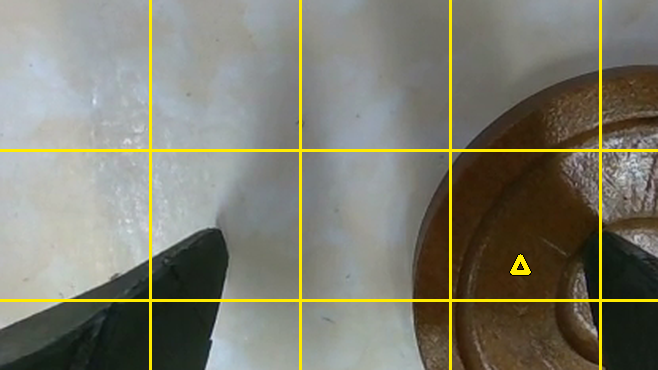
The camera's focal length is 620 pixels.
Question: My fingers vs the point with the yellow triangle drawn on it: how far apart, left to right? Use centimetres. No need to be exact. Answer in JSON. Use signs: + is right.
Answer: {"right_cm": 3}

